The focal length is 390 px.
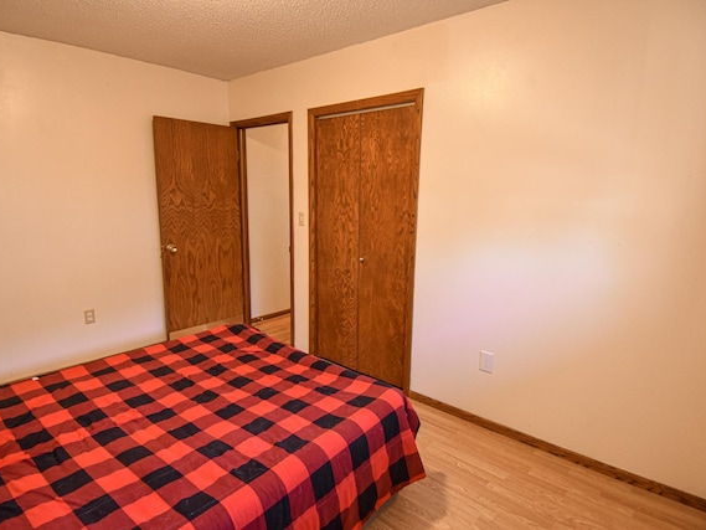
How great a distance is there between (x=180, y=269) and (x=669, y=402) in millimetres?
3327

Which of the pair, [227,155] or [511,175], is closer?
[511,175]

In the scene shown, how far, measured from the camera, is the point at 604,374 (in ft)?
6.59

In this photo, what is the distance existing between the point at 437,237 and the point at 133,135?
2495 millimetres

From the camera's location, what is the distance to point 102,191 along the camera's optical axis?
9.61ft

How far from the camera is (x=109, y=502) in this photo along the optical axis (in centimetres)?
110

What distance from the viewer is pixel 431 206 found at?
2.48m

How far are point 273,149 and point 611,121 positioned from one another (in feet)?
10.1

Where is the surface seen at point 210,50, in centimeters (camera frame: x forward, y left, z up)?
(278, 103, 154)

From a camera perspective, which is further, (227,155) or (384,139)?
(227,155)

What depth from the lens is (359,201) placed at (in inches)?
111

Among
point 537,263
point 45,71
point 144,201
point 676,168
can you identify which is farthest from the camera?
point 144,201

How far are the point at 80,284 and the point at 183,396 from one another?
6.01ft

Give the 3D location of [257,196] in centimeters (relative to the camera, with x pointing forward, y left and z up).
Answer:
(396, 98, 70)

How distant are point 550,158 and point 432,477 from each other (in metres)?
1.73

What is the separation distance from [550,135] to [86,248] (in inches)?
126

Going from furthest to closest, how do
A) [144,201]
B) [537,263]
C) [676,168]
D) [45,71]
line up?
1. [144,201]
2. [45,71]
3. [537,263]
4. [676,168]

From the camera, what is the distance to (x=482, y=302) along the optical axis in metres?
2.36

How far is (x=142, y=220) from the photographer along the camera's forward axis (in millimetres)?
3172

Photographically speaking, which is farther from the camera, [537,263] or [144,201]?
[144,201]

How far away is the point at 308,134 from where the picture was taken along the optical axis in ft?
9.92

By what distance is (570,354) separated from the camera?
2.10 metres

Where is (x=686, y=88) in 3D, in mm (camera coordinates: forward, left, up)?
(1692, -1400, 740)
